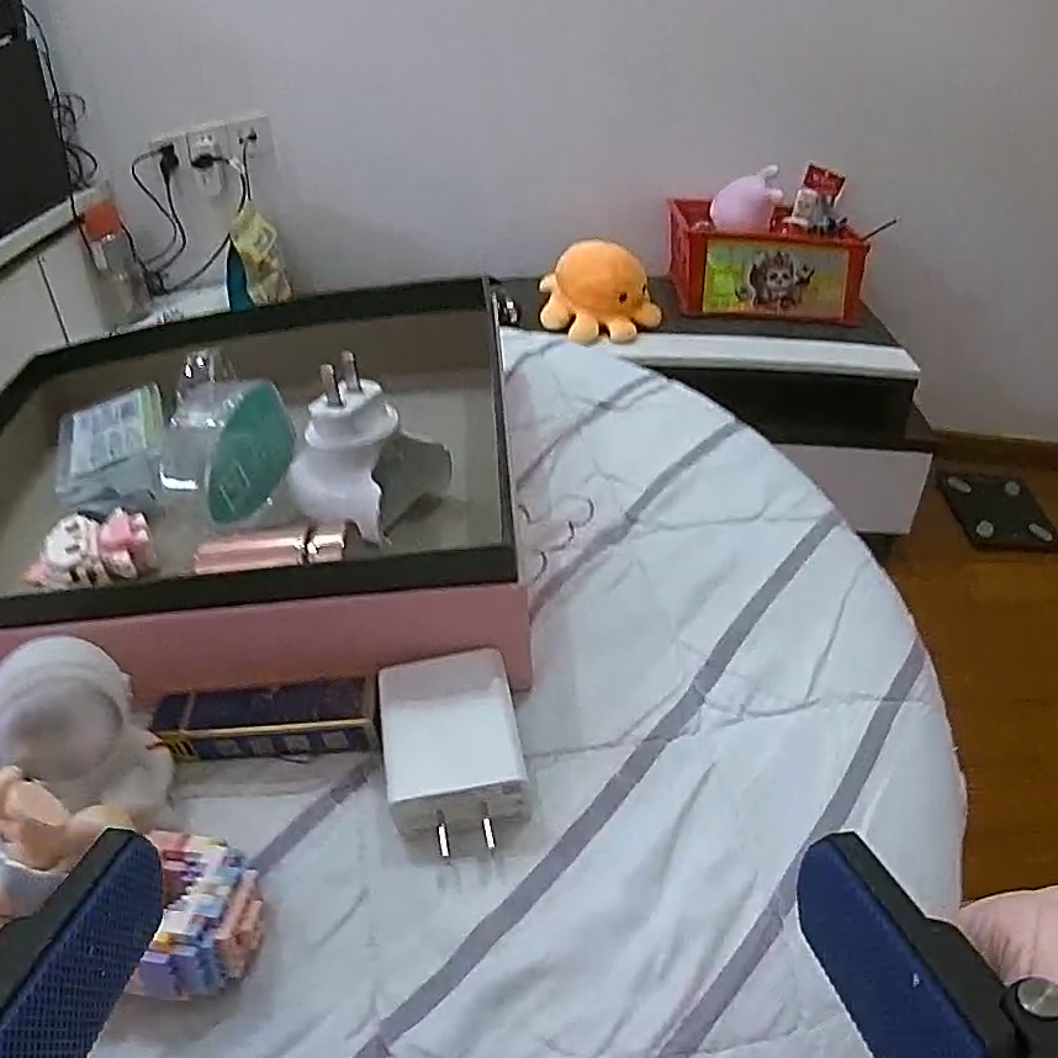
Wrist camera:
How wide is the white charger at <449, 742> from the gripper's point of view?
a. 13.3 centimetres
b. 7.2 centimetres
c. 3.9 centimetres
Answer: c. 3.9 centimetres
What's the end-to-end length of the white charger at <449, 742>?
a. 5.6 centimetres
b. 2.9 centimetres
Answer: a. 5.6 centimetres
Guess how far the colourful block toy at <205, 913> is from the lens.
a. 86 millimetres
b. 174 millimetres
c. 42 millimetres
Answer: b. 174 millimetres
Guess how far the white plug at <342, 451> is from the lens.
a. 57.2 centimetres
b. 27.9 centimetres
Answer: b. 27.9 centimetres
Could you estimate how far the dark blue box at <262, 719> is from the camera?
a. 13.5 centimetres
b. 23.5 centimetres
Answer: b. 23.5 centimetres
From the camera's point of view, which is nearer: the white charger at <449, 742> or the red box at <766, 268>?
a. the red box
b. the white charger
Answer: b. the white charger
